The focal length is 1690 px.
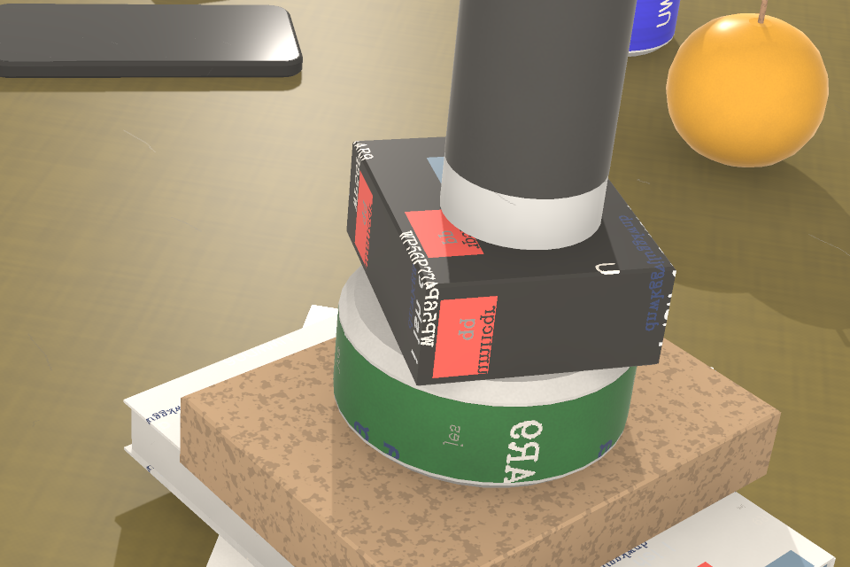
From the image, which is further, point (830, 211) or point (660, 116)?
point (660, 116)

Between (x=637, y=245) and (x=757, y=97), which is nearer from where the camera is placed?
(x=637, y=245)

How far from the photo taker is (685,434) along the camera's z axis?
19.07 inches

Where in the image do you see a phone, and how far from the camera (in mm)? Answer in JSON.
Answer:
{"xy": [147, 41], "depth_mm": 791}

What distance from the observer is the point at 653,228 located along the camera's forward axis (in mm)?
697

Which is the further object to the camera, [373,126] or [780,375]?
[373,126]

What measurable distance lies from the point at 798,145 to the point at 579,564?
0.323 metres

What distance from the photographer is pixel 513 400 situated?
437 mm

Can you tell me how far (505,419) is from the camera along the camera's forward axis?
0.439 meters

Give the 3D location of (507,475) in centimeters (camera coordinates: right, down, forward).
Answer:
(2.2, 5.1, 44.9)

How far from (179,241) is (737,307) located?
0.713 ft

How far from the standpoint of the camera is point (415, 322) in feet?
1.404

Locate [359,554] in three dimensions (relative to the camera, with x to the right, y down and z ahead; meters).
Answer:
(-0.017, 0.069, 0.430)

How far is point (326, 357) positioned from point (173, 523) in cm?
7.1

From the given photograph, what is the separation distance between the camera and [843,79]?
0.843 metres

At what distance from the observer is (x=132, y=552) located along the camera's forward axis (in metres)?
0.502

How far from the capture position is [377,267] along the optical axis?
0.462 meters
